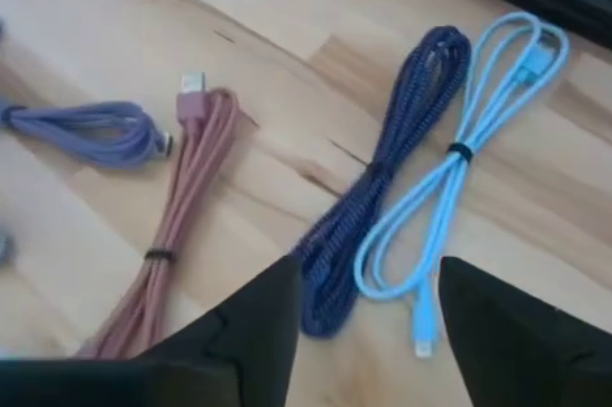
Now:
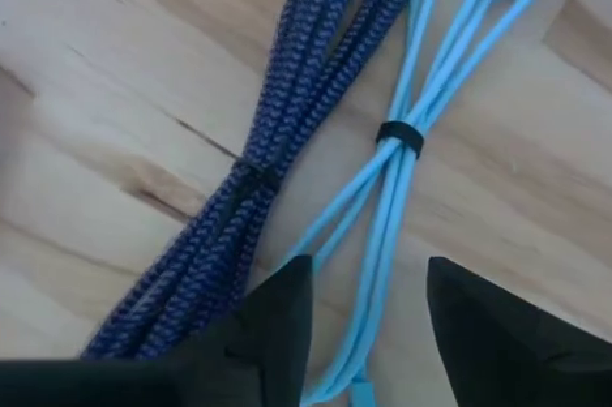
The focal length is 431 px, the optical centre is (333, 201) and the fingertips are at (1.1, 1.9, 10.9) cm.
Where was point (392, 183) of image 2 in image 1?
[452, 178]
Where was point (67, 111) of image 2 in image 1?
[273, 135]
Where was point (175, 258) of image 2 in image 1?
[334, 214]
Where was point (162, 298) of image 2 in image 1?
[327, 235]
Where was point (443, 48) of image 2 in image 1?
[485, 109]
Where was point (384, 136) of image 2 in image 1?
[451, 150]
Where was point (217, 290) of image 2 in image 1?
[356, 233]
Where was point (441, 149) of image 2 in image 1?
[483, 162]
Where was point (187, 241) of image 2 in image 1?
[341, 205]
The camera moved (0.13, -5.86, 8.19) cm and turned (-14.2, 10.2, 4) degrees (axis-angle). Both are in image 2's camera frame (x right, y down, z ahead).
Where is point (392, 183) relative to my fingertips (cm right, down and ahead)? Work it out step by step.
In image 1: (452, 178)
Lens distortion: small
Corrected for the turn = (452, 178) rotated by (14.2, -10.2, -4) degrees = (370, 64)
Disparity in y = 64 - 183 = -119 px
Pixels from centre = 64 - 201 = -137 px
Depth = (focal length * move down - pixels from centre * move ahead) / disparity = (431 * (-5.86) - (-137) * 8.19) / (-119) = (-2525.66 - (-1122.03)) / (-119) = -1403.63 / (-119) = 11.8 cm
Right of the camera = (x - centre x) * depth / focal length = (392 - 333) * 11.8 / 431 = 1.6 cm
Down from the camera = (y - centre y) * depth / focal length = (183 - 201) * 11.8 / 431 = -0.5 cm
Offset = (right, down, depth) - fingertips = (1.6, -0.5, 11.8) - (1.1, 1.9, 10.9) = (0.5, -2.4, 0.9) cm
Would the fingertips close on that exact spot? no
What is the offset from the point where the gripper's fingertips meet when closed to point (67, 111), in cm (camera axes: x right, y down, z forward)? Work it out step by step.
In image 1: (273, 135)
Lens distortion: small
Corrected for the turn = (273, 135) rotated by (14.2, -10.2, -4) degrees = (175, 21)
Disparity in x = 175 - 67 = 108 px
Pixels from centre = 175 - 333 = -158 px
Depth = (focal length * move right - pixels from centre * move ahead) / disparity = (431 * 0.13 - (-158) * 8.19) / 108 = (56.03 - (-1294.02)) / 108 = 1350.05 / 108 = 12.5 cm
Right of the camera = (x - centre x) * depth / focal length = (67 - 333) * 12.5 / 431 = -7.7 cm
Down from the camera = (y - centre y) * depth / focal length = (111 - 201) * 12.5 / 431 = -2.6 cm
Offset = (right, down, depth) - fingertips = (-7.7, -2.6, 12.5) - (1.1, 1.9, 10.9) = (-8.8, -4.5, 1.6) cm
Would the fingertips close on that exact spot? no
